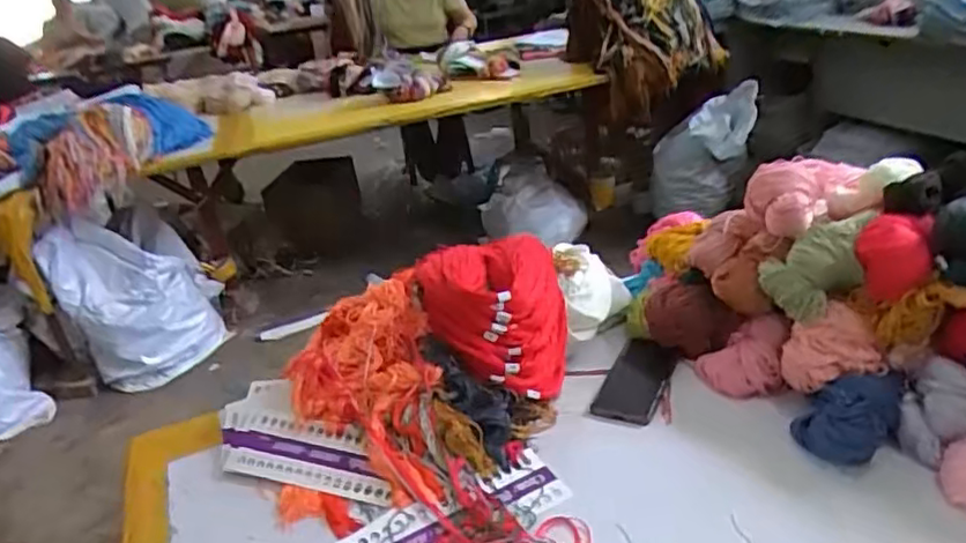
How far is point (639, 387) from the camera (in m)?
0.912
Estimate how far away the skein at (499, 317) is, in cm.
93.4
